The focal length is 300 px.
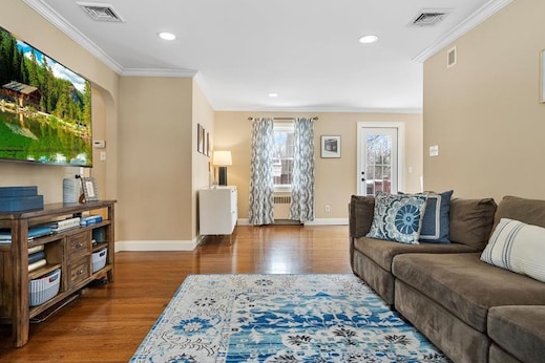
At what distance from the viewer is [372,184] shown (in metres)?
6.60

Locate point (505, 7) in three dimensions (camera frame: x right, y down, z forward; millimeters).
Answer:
(1869, -1395, 2435)

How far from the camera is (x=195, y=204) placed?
4.34m

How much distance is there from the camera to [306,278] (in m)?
3.01

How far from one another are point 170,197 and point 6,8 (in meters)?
2.51

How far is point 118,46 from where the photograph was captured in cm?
328

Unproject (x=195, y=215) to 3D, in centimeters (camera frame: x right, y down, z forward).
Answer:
(-112, 50, 435)

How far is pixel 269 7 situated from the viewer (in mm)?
2505

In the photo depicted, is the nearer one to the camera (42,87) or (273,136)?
(42,87)

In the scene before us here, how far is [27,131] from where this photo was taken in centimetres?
216

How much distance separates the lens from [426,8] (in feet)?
8.44

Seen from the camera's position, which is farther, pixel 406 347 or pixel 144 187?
pixel 144 187

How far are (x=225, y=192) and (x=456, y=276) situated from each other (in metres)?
3.29

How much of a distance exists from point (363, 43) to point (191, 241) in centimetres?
327

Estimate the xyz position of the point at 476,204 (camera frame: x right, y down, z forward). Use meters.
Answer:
(1.62, 0.18, 2.43)

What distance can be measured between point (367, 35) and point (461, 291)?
252 centimetres

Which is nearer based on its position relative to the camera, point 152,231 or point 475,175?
point 475,175

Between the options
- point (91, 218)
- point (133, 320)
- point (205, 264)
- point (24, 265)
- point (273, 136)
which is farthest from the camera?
point (273, 136)

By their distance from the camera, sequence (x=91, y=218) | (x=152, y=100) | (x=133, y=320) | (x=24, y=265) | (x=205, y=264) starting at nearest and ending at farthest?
(x=24, y=265)
(x=133, y=320)
(x=91, y=218)
(x=205, y=264)
(x=152, y=100)

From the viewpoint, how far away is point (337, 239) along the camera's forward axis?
496cm

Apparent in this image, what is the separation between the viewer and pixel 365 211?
2.99 metres

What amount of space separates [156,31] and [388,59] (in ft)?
8.76

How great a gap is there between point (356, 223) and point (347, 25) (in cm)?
191
